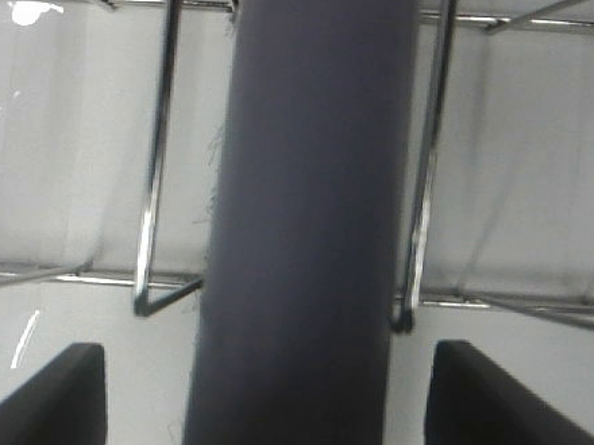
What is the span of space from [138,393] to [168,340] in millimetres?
18

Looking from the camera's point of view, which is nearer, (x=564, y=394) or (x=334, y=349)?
(x=334, y=349)

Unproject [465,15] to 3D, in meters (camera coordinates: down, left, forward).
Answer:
(-0.060, -0.049, 0.200)

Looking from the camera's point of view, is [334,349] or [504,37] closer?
[334,349]

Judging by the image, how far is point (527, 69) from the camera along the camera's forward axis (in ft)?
0.66

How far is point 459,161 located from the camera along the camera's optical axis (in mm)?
202

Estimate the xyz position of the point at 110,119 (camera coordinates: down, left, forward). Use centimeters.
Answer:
(-3.1, 5.6, 20.0)

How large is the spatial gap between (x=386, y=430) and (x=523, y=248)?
6.7 centimetres

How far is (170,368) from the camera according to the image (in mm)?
203

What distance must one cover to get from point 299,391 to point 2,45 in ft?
0.52

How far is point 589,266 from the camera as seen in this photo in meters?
0.20

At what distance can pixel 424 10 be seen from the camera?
0.654 feet

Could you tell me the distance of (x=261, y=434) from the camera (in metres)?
0.09

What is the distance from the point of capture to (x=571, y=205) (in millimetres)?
203

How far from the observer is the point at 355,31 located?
0.09 metres

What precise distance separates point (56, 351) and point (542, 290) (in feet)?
0.48

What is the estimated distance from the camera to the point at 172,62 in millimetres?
200

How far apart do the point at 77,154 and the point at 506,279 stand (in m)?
0.13

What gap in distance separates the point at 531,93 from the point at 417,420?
0.334ft

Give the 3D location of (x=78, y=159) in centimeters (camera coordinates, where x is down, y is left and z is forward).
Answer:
(-1.9, 6.5, 20.0)

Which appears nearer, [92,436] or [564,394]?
[92,436]
